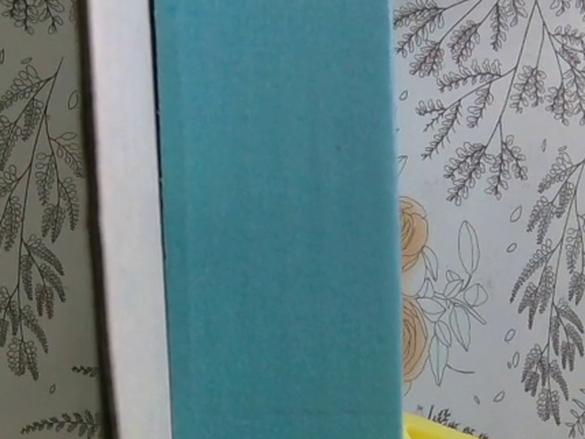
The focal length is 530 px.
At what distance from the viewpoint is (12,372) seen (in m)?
0.180

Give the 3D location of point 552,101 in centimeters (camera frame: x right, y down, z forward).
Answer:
(10.2, -4.6, 21.3)

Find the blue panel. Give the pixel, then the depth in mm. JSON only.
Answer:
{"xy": [273, 216], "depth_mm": 58}

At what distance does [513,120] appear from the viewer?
8.27 inches

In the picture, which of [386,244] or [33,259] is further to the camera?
[33,259]

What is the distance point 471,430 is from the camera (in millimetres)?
207

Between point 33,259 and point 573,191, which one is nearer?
point 33,259

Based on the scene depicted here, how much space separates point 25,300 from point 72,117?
66 millimetres

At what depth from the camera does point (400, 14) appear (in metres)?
0.203

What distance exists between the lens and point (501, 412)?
8.24 inches

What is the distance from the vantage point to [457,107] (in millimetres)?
206

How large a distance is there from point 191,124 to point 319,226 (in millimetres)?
18

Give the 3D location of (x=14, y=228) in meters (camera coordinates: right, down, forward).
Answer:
(-0.097, 0.003, 0.181)

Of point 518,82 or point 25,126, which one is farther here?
point 518,82

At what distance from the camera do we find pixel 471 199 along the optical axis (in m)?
0.207

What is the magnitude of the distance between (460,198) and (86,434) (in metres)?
0.164

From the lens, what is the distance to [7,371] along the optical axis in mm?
180

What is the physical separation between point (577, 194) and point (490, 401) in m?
0.090
